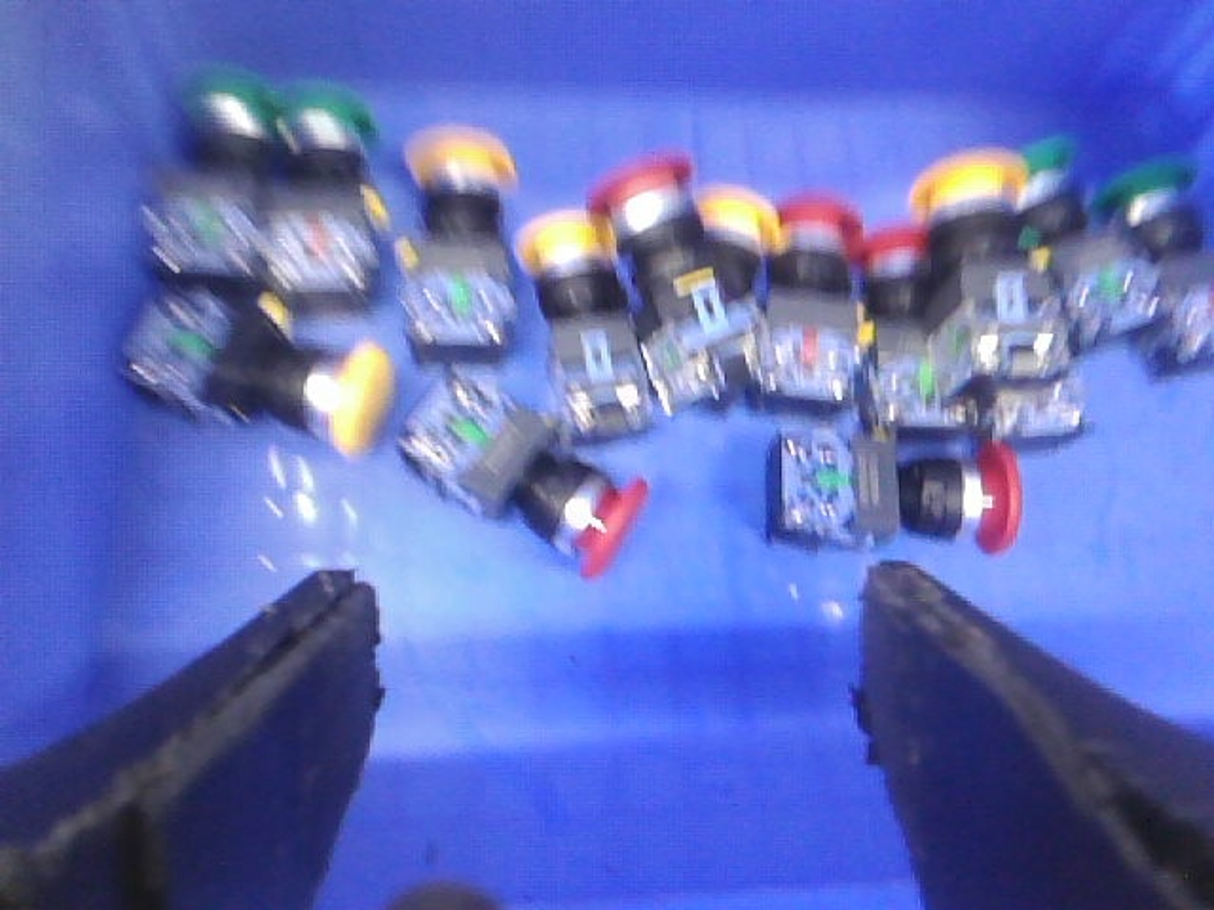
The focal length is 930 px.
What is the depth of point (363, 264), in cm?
31.0
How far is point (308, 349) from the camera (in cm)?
29.9
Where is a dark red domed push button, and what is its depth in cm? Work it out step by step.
Location: (617, 510)
Edges: (581, 572), (636, 479)
Apparent size = sqrt((636 - 581)^2 + (572 - 479)^2) = 108 px
Physical size ≈ 3.5 cm
Distance from the camera = focal length * physical size / apparent size = 930 * 3.5 / 108 = 30.1 cm
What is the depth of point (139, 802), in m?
0.065
